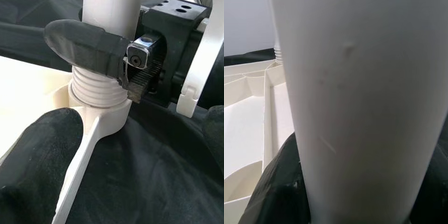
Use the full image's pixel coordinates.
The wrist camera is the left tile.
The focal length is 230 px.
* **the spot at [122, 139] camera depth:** 0.19 m
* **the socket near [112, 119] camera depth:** 0.17 m
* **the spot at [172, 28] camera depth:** 0.10 m
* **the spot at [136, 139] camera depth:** 0.19 m
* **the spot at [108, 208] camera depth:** 0.15 m
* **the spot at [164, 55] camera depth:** 0.11 m
